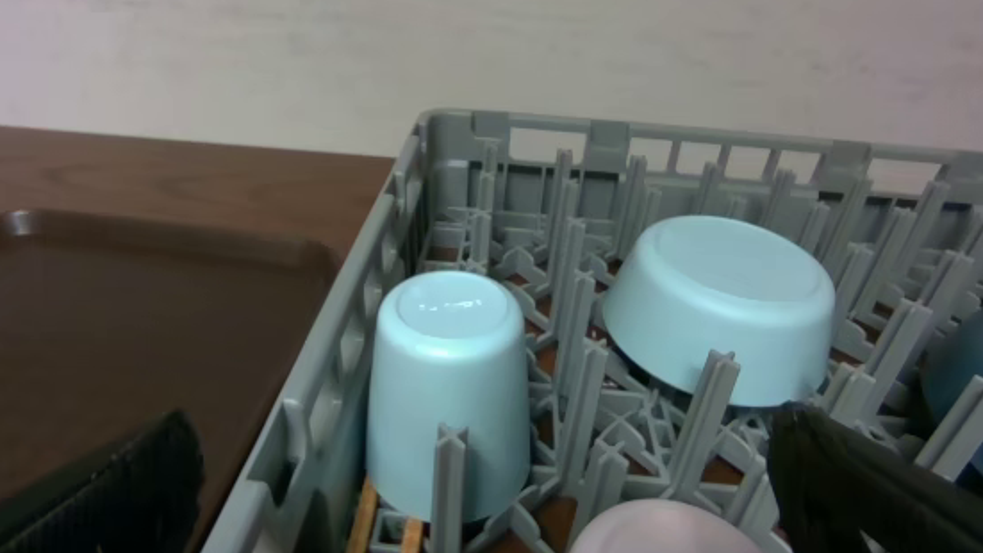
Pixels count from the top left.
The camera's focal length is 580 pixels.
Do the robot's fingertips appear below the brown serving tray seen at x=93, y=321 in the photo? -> Yes.
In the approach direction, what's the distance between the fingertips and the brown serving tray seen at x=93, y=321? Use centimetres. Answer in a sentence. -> The forward offset of the brown serving tray seen at x=93, y=321 from the gripper's fingertips along the gripper's axis is 23.8 cm.
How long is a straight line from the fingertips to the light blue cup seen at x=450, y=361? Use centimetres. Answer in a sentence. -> The Euclidean distance from the gripper fingertips to the light blue cup seen at x=450, y=361 is 11.3 cm.
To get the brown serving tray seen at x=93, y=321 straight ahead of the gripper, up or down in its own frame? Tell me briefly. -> Shift down.
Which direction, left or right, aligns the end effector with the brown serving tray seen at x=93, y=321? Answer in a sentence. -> Relative to my fingers, the brown serving tray seen at x=93, y=321 is on my left.
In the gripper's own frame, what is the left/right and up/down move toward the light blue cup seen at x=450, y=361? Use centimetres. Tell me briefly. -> Move 0.8 cm left and 5.3 cm down.
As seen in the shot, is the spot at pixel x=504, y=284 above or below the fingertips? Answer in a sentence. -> The spot at pixel x=504, y=284 appears above the fingertips in the shot.
